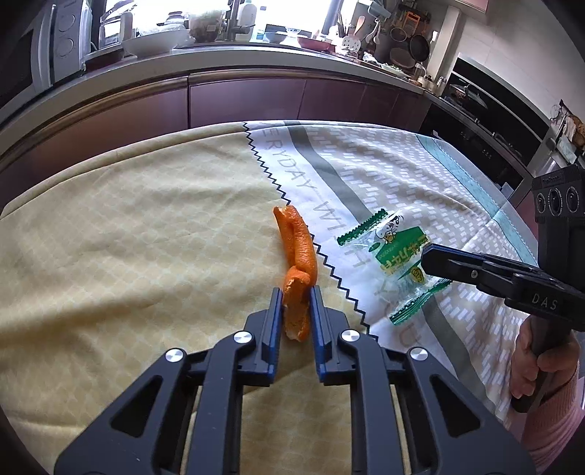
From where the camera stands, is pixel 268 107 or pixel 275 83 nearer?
pixel 275 83

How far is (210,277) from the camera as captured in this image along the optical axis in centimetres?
12.7

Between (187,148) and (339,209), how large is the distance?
6.43 inches

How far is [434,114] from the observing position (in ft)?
3.445

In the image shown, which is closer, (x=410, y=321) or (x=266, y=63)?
(x=410, y=321)

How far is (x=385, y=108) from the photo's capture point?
885 mm

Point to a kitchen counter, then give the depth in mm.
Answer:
(256, 62), 397 mm

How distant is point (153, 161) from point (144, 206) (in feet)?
0.208

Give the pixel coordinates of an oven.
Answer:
(486, 121)

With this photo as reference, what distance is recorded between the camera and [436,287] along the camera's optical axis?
12.8cm

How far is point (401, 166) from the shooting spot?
277mm

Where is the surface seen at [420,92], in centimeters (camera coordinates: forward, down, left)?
(97.2, -84.4, -73.7)

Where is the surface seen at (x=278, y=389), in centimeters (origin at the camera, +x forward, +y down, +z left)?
(9.6, 7.8, 0.8)

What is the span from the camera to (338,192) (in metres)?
0.207

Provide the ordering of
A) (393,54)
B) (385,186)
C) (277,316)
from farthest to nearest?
(393,54)
(385,186)
(277,316)

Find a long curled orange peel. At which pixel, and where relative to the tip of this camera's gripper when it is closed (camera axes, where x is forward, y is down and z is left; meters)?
(298, 256), offset (0.001, -0.023, -0.002)

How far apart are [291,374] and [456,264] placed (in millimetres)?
118

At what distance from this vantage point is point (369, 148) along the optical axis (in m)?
0.278

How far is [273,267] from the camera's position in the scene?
143 millimetres

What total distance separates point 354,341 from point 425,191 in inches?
9.36
